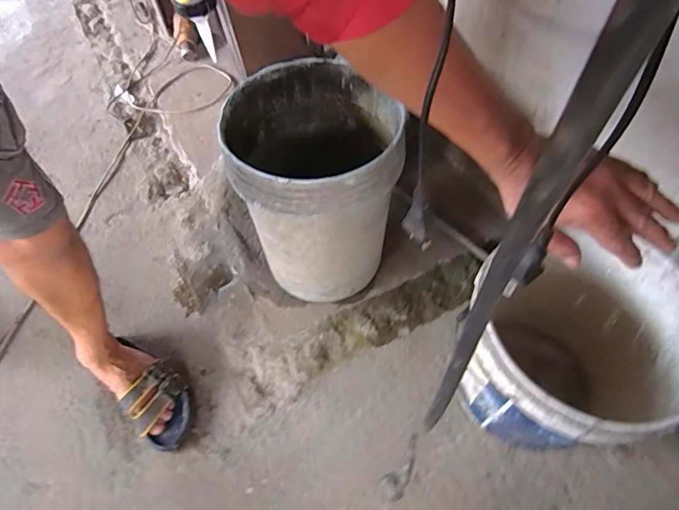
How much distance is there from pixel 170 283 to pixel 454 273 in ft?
2.072

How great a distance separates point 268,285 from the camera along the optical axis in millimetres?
1002

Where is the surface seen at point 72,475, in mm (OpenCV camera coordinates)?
(-481, 396, 837)

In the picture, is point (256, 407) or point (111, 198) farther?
point (111, 198)

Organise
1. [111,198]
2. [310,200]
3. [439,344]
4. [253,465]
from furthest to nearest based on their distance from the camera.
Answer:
[111,198], [439,344], [253,465], [310,200]

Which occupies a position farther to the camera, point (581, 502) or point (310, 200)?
point (581, 502)

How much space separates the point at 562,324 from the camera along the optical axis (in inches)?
34.71

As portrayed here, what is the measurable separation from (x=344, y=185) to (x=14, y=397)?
792mm

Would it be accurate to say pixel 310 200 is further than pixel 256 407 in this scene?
No

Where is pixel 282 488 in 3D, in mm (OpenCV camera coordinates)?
(-99, 407, 809)

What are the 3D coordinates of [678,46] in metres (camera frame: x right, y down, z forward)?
(0.421, -0.258, 0.569)

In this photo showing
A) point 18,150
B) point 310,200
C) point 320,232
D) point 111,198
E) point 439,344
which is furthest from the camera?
point 111,198

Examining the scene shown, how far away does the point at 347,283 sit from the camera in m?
0.912

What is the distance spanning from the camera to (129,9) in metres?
1.598

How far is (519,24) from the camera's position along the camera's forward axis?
2.606 ft

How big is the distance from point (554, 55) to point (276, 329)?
70.7 centimetres

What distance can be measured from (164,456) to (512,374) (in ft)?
2.070

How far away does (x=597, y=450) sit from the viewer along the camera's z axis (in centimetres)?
81.9

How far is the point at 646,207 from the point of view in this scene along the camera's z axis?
416 mm

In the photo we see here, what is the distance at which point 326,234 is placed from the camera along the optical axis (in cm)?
75.7

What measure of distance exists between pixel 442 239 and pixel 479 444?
0.428 meters

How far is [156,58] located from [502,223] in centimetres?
117.6

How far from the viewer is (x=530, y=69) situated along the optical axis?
0.807 m
